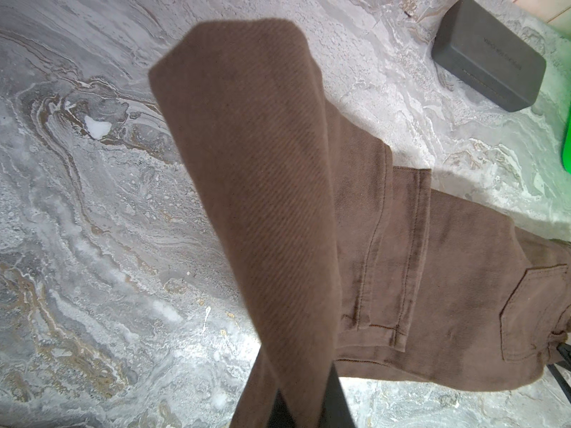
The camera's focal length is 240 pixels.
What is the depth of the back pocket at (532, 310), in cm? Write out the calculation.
Actual span ≈ 12.6 cm
Edges: (509, 361), (553, 266)
Span in pixels = √((553 - 509)² + (361 - 266)²) = 105 px
Distance = focal length × actual span / span in pixels = 240 × 12.6 / 105 = 28.8 cm
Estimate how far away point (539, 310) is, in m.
0.318
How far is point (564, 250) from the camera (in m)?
0.328
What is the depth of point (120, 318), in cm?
24.1
